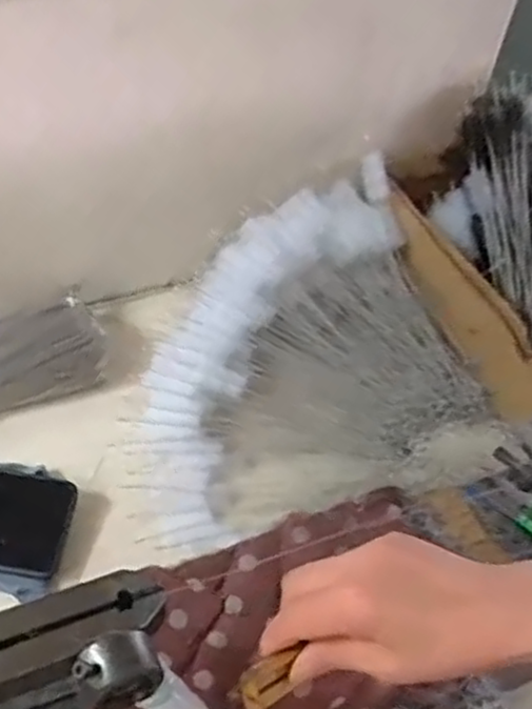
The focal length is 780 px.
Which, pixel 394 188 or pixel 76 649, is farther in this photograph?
pixel 394 188

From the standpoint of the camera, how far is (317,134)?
0.754 m

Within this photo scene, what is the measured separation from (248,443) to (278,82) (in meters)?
0.308

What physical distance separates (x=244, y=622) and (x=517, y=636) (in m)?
0.169

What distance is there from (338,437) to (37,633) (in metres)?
0.350

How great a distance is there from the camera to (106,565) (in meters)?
0.547

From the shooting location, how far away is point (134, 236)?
0.706m

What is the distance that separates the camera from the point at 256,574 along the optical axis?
482 millimetres

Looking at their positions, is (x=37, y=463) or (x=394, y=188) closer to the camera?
(x=37, y=463)

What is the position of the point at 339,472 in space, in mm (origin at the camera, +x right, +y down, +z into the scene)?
(58, 96, 629)

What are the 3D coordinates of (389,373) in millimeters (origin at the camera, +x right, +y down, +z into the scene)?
(102, 19, 678)

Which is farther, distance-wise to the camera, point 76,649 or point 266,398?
point 266,398

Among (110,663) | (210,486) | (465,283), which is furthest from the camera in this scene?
(465,283)

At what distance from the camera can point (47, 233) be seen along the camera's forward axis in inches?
26.10

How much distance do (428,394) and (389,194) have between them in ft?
0.576

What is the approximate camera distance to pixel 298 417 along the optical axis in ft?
2.095

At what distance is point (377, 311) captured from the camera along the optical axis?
0.699 m

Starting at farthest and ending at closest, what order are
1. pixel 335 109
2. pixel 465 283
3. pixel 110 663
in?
pixel 335 109
pixel 465 283
pixel 110 663

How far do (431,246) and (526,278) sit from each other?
0.337 feet

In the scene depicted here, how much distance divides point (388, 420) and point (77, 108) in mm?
346

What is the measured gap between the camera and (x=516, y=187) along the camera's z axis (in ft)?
2.433

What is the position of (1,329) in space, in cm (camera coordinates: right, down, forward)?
(-21.1, -2.0, 61.1)

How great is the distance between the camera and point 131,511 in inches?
22.53
